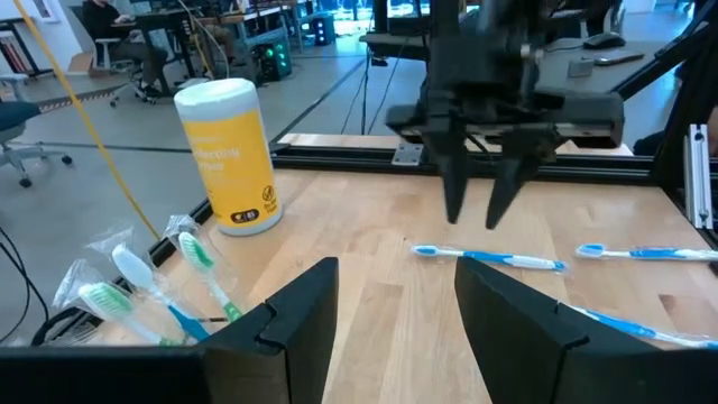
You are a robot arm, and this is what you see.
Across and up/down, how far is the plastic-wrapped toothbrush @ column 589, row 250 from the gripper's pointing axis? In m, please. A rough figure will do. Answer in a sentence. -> In gripper coordinates, pointing the fingers straight at the plastic-wrapped toothbrush @ column 589, row 250 calls for a shift of 0.28m right and 0.16m down.
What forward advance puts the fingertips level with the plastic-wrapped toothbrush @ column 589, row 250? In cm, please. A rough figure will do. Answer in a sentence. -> For the fingertips to be even with the plastic-wrapped toothbrush @ column 589, row 250, the arm must advance 32cm.
